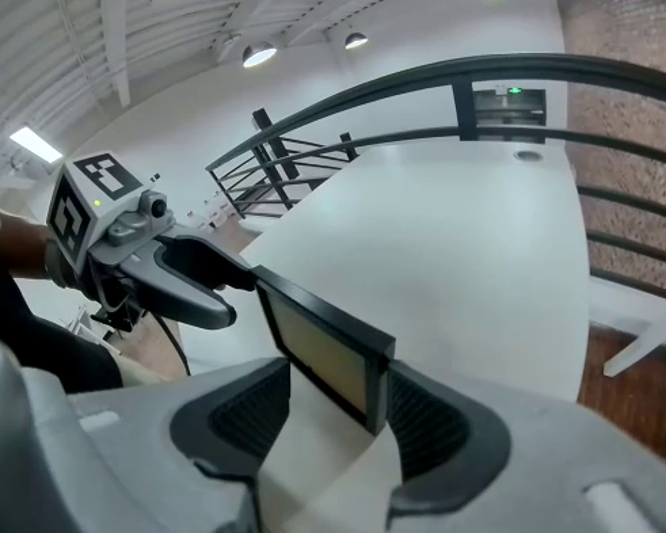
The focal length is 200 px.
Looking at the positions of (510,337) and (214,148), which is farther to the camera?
(214,148)

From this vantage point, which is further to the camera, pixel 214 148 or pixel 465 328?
pixel 214 148

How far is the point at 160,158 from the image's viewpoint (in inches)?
98.08

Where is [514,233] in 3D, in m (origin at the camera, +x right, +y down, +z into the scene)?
(0.240, -0.041, 0.214)

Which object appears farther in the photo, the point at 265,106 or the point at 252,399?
the point at 265,106

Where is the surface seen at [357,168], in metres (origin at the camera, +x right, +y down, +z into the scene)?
(0.072, -0.290, 0.566)

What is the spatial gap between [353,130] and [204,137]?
322.6cm

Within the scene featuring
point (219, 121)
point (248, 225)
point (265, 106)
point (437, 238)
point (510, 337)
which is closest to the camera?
point (510, 337)

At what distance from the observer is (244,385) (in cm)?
6.7

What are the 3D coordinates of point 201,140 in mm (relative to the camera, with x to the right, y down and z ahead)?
(-2280, -2145, 2821)

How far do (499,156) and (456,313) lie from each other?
41.1 cm

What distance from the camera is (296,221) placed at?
0.47 meters

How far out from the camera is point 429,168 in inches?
16.30

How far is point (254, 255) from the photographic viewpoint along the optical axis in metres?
0.44

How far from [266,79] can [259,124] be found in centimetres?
188.9

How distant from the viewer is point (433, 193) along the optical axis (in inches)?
13.52

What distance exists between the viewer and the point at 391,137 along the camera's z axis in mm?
742

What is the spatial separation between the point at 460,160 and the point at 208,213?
12.635ft

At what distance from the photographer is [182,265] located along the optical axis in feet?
0.62

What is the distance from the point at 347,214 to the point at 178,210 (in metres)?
3.75

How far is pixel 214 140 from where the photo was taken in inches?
116.66

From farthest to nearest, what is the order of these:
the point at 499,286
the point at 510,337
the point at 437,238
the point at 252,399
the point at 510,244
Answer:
1. the point at 437,238
2. the point at 510,244
3. the point at 499,286
4. the point at 510,337
5. the point at 252,399

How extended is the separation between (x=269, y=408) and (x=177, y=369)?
2.12 meters
